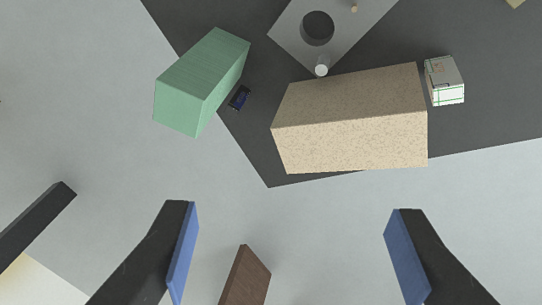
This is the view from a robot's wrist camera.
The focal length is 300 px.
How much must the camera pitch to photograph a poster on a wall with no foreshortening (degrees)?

47°

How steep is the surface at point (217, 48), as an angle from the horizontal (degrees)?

90°

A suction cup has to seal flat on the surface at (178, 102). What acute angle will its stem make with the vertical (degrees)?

0°

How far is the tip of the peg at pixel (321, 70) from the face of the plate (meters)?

0.029 metres

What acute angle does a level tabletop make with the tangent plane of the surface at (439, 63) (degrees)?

90°

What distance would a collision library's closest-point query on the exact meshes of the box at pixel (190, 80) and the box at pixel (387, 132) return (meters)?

0.064 metres

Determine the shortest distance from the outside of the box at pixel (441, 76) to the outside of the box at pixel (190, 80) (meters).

0.201 metres

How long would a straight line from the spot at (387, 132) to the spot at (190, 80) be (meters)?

0.193 metres

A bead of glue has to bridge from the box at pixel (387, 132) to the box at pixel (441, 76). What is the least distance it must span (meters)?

0.008 metres

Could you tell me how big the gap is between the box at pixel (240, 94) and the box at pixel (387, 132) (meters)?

0.055 metres

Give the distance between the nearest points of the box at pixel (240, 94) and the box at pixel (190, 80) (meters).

0.011 metres

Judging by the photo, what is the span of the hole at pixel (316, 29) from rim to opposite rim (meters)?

0.037 metres

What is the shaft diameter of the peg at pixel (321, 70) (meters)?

0.013 metres

